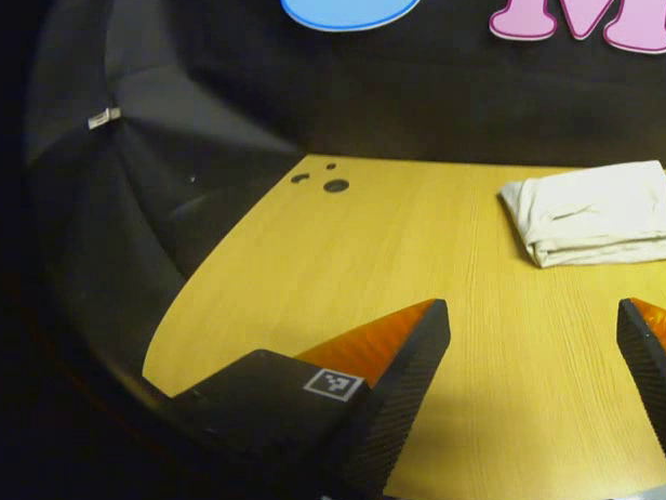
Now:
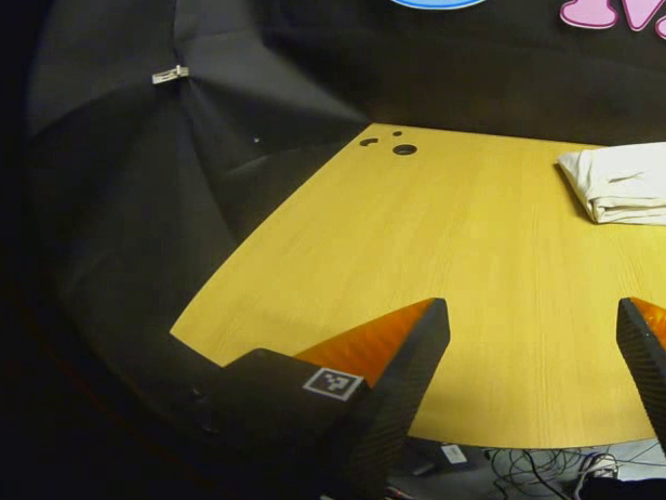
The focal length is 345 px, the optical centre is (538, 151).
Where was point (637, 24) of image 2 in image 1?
[580, 31]
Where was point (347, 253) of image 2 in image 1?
[272, 315]
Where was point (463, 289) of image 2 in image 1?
hidden
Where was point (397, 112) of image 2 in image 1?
[329, 142]
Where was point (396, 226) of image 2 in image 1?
[320, 283]
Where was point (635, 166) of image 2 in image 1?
[584, 197]
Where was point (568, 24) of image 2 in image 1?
[499, 37]
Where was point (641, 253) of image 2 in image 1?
[595, 303]
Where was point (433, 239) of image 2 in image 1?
[357, 298]
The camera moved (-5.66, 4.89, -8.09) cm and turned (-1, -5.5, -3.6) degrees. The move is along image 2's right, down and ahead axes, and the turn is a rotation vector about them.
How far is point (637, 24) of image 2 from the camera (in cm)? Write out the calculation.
Same point in image 1: (580, 31)
Lens distortion: too large to triangulate
Depth ≈ 64.3 cm
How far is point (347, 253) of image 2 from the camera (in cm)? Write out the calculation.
Same point in image 1: (272, 315)
Lens distortion: too large to triangulate
Depth ≈ 40.7 cm
